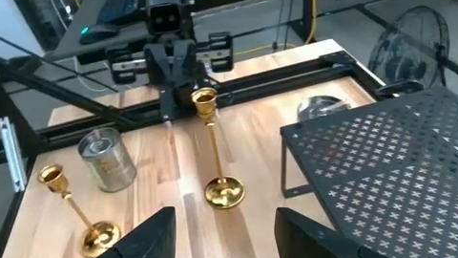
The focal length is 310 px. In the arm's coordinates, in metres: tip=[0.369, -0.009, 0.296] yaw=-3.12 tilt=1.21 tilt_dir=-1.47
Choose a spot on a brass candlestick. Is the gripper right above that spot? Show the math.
Brass candlestick: pixel (103, 233)
Going straight down, the gripper lands: below the picture
Error right in the picture ≈ -0.230 m
Error up in the picture ≈ 0.223 m
Picture right, in the arm's axes = (cos(yaw), sin(yaw)) = (cos(-3.12), sin(-3.12)) = (-1.000, -0.022)
Picture up, in the arm's axes = (-sin(yaw), cos(yaw)) = (0.022, -1.000)
Move = error right × picture right + error up × picture up = -0.230 × (-1.000, -0.022) + 0.223 × (0.022, -1.000) = (0.235, -0.218) m
Goal = tip + move = (0.369, -0.009) + (0.235, -0.218) = (0.604, -0.227) m
Length of the move = √(0.235² + (-0.218)²) = 0.321 m
Lined up (within 0.02 m)? 0.321 ≥ 0.02, so no
